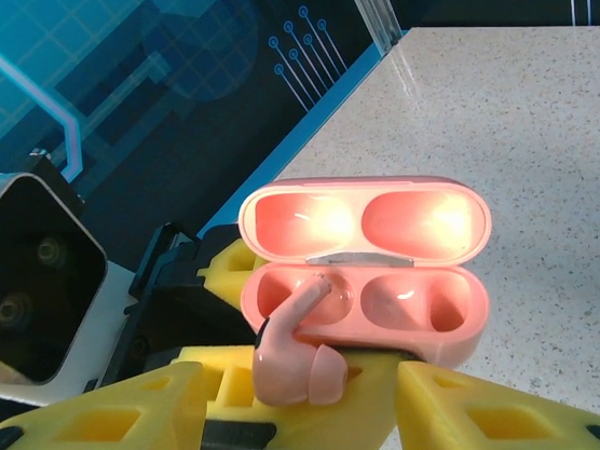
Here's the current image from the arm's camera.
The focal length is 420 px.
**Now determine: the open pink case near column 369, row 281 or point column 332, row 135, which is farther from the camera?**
point column 332, row 135

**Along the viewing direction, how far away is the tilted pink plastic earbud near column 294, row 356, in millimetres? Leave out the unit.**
94

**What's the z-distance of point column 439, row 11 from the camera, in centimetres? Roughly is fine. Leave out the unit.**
68

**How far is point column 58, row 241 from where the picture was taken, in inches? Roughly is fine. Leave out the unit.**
4

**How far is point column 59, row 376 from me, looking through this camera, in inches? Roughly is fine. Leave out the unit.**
5

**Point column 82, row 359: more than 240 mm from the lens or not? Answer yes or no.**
No

